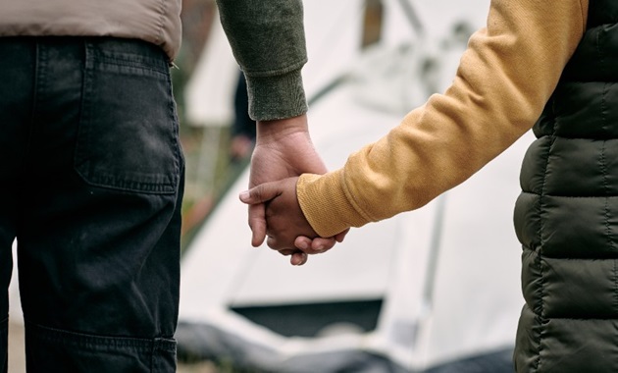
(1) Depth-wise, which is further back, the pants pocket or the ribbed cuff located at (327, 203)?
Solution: ribbed cuff
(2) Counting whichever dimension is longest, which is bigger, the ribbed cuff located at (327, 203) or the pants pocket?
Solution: pants pocket
